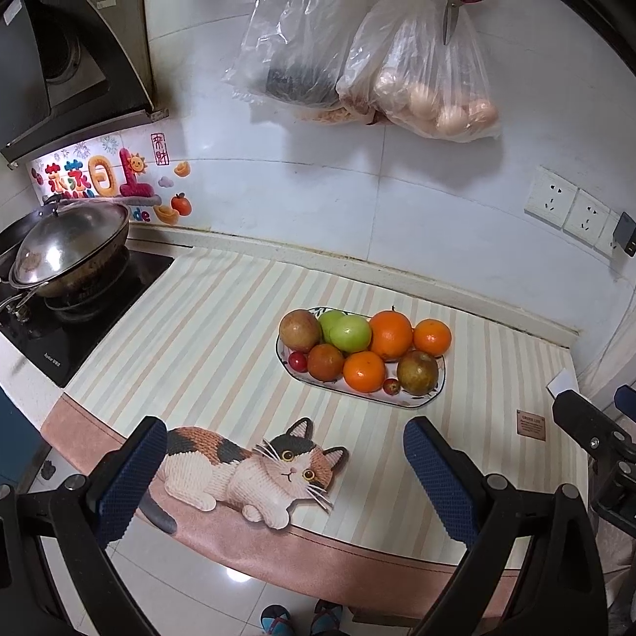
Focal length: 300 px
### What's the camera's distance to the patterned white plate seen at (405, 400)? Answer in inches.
16.0

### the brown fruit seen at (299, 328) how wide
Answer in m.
0.060

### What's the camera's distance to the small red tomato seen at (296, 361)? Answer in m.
0.436

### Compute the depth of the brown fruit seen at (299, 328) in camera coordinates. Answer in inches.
17.0

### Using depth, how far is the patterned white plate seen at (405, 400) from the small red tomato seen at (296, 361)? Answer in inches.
6.8

